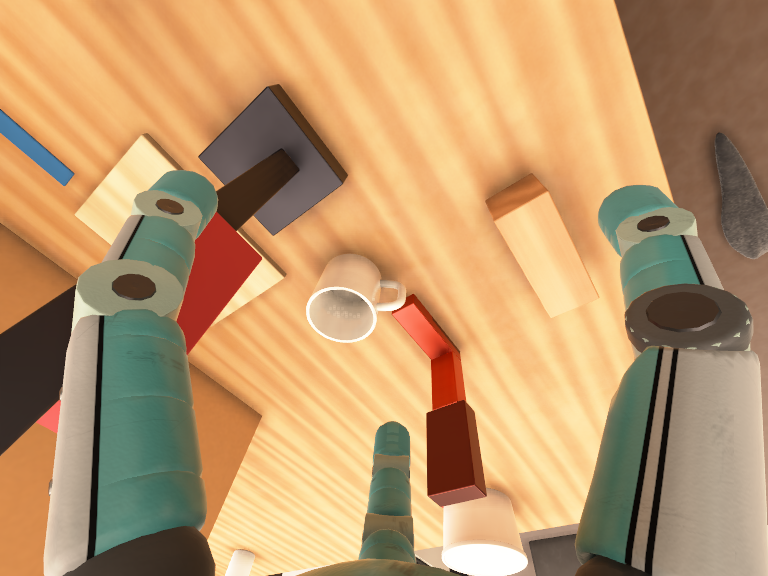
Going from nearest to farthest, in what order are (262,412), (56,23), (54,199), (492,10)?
(492,10) < (56,23) < (54,199) < (262,412)

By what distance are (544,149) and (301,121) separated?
0.891 feet

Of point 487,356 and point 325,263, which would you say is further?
point 487,356

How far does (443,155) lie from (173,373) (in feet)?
1.279

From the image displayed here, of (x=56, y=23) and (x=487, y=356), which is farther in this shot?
(x=487, y=356)

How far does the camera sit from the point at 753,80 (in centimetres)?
91.6

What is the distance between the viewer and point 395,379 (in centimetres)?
62.0

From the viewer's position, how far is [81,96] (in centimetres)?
39.5

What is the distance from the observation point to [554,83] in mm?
346

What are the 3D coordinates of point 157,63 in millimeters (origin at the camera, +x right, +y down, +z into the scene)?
(-246, -243, 369)

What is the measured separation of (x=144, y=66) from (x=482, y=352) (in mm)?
582

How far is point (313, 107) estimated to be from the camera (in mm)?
379

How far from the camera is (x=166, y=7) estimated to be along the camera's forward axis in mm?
340

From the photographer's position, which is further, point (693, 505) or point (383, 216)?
point (383, 216)

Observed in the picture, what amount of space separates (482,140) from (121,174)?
1.467ft

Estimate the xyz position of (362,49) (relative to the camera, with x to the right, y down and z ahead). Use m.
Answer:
(-0.022, -0.242, 0.345)

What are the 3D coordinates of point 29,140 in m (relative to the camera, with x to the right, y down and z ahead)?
(-0.445, -0.185, 0.427)

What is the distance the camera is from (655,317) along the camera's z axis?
0.213 feet

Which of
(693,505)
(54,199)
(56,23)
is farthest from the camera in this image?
(54,199)

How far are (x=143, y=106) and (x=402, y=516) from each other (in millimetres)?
491

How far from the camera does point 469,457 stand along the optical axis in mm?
387

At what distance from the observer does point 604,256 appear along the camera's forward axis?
1.469 ft

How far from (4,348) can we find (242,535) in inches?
51.58
